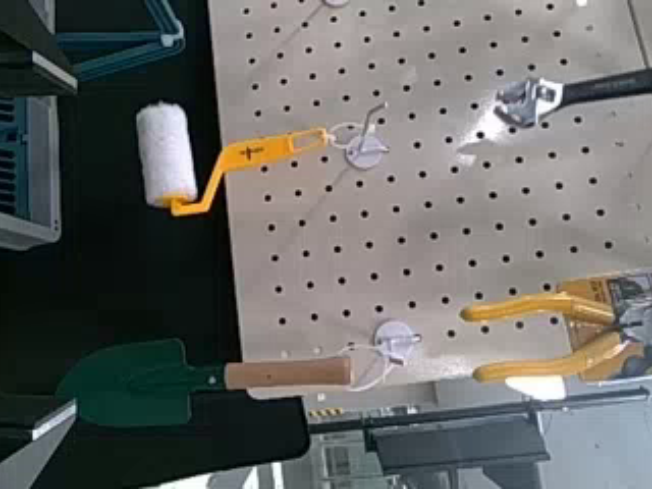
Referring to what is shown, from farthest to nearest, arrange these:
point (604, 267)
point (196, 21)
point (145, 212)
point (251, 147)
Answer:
point (196, 21)
point (145, 212)
point (604, 267)
point (251, 147)

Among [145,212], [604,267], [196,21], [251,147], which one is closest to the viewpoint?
[251,147]

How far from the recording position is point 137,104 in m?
0.45

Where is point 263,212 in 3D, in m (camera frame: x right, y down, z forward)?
(-0.059, -0.030, 0.414)

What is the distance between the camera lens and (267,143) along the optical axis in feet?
1.22

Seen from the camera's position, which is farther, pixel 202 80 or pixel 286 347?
pixel 202 80

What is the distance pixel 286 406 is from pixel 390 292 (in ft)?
0.48

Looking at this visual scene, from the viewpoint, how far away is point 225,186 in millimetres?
421

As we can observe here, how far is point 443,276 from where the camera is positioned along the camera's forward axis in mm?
399

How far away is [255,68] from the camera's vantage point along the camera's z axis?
1.442 ft

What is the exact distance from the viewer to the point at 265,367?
11.99 inches

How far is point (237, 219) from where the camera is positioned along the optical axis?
16.29 inches

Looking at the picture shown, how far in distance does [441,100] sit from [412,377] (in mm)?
256

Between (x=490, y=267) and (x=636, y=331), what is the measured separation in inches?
4.65

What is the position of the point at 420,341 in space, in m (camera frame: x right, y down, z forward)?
(0.081, 0.084, 0.391)

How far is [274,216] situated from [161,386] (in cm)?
18.0

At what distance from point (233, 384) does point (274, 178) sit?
199 mm

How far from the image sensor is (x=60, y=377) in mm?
403

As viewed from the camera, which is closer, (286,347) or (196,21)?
(286,347)

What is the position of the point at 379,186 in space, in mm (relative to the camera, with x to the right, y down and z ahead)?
(49, -54, 415)

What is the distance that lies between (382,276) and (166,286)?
0.673 ft

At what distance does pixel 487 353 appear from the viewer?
388 millimetres
